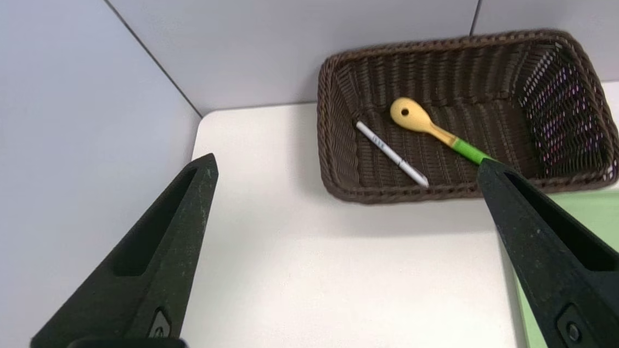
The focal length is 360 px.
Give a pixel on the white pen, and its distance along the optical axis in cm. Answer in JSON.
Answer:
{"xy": [391, 153], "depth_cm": 46.3}

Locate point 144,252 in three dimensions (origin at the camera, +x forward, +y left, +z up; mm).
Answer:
(82, 38, -18)

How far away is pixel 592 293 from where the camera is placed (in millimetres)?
68

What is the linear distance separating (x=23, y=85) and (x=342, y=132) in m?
0.317

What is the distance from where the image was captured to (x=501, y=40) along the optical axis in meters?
0.403

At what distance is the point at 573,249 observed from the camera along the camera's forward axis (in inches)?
3.31

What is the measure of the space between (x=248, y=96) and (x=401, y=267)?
334mm

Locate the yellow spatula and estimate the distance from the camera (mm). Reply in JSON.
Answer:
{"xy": [417, 121], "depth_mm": 464}

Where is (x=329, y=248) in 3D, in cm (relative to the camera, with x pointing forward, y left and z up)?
(44.5, -2.6, -9.5)

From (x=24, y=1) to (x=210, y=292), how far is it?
348mm

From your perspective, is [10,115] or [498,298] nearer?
[10,115]

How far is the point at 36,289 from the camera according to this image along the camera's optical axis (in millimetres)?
304

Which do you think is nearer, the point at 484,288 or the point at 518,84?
the point at 484,288

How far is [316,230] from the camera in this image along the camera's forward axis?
1.509 feet

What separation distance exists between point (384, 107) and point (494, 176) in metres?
0.403

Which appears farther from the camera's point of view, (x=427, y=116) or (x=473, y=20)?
(x=427, y=116)

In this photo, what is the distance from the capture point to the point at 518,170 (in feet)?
1.412

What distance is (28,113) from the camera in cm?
30.3

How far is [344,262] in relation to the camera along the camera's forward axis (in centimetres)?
43.3
